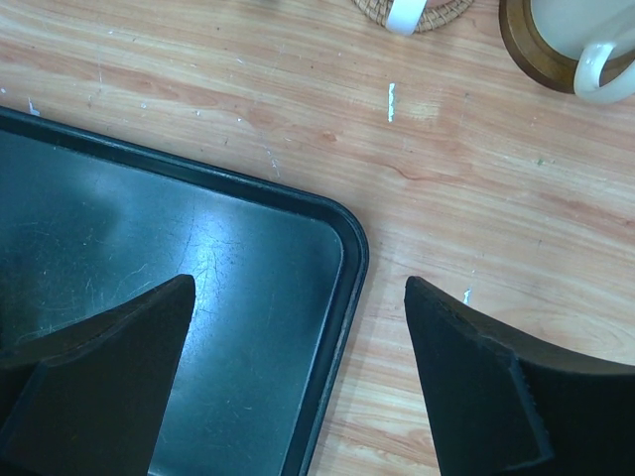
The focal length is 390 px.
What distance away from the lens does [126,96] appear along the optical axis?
270mm

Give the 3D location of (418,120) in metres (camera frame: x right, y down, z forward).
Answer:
(0.070, -0.078, 0.261)

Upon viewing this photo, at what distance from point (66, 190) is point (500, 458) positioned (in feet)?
0.985

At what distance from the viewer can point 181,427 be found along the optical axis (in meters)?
0.275

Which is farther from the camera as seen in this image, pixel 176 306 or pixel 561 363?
pixel 176 306

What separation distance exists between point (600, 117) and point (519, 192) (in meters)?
0.073

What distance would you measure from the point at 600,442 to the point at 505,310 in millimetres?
228

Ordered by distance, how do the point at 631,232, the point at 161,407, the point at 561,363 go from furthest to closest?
the point at 631,232, the point at 161,407, the point at 561,363

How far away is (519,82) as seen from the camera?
0.841 ft

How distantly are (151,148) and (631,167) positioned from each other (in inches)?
12.46

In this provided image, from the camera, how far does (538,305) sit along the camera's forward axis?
26.1 centimetres

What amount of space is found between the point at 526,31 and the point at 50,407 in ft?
0.987

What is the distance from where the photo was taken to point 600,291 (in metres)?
0.258

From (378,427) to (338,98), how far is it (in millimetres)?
230

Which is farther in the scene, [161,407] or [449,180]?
[449,180]

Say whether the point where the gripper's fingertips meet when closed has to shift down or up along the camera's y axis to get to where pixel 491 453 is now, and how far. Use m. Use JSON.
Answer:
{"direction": "down", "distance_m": 0.026}

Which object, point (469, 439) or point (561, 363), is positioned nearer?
point (561, 363)

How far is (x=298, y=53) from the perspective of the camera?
26.3 centimetres

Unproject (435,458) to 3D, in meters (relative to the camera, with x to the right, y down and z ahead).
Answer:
(0.084, 0.156, 0.267)

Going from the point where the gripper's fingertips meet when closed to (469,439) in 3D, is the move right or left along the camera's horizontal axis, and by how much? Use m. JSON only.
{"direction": "right", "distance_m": 0.043}

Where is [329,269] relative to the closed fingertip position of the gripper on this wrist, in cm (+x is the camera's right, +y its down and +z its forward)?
(1.7, 0.4, 11.6)

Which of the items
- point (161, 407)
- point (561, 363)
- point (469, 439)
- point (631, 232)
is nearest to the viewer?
point (561, 363)

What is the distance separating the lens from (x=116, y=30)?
0.881ft

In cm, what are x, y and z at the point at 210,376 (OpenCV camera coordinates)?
(-7.4, 10.0, 27.2)

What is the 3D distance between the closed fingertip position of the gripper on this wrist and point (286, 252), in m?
0.118

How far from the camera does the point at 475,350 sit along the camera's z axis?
8.6 centimetres

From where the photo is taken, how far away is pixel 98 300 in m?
0.275
